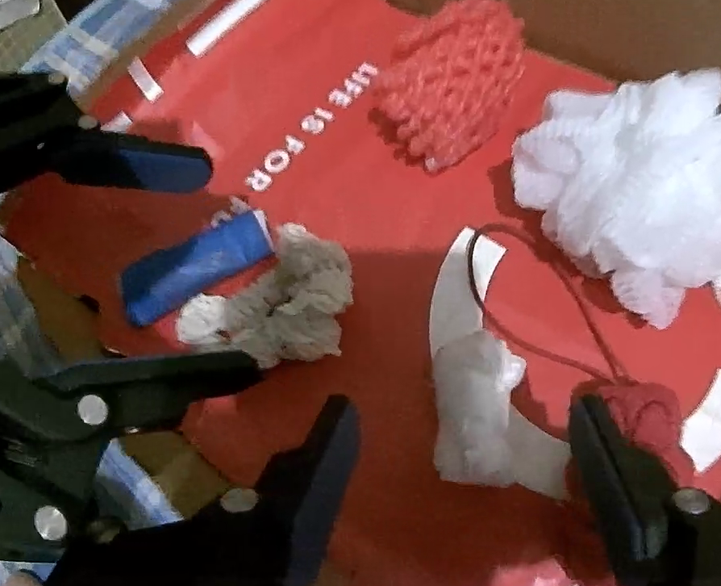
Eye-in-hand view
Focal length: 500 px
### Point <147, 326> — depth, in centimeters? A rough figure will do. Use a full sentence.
Point <147, 326> appears at a camera distance of 21 cm.

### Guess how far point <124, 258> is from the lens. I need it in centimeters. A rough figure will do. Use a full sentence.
The scene depth at point <124, 258> is 23 cm.

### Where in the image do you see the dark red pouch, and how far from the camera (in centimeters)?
<639, 418>, 13 cm

